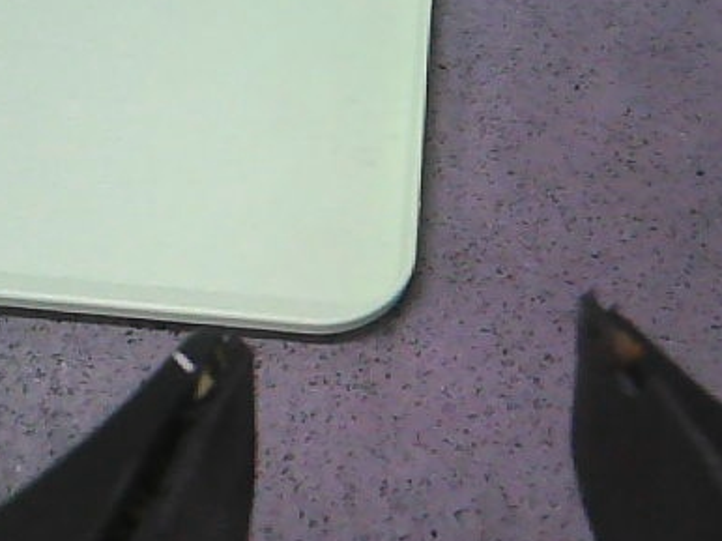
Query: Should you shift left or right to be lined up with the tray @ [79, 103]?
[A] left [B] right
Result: [A]
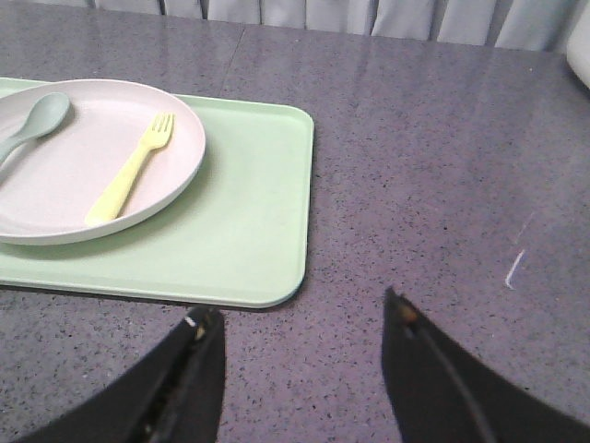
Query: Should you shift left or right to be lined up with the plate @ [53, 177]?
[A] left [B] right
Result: [A]
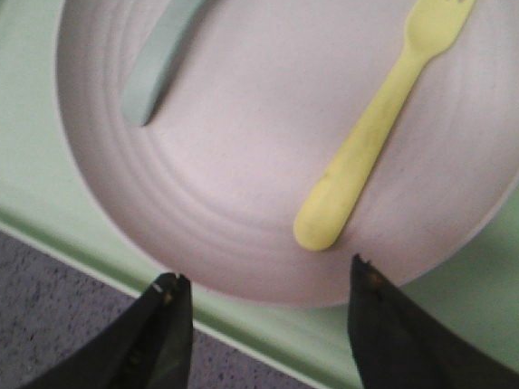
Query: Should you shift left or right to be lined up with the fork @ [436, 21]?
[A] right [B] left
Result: [A]
